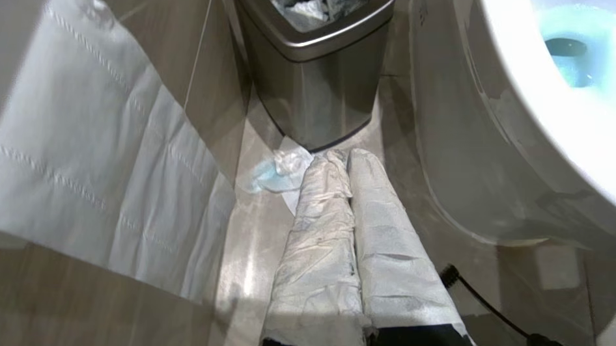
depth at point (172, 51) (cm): 48.2
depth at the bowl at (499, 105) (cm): 37.1
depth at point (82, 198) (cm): 17.2
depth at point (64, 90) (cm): 16.1
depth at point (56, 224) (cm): 15.7
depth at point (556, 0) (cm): 53.7
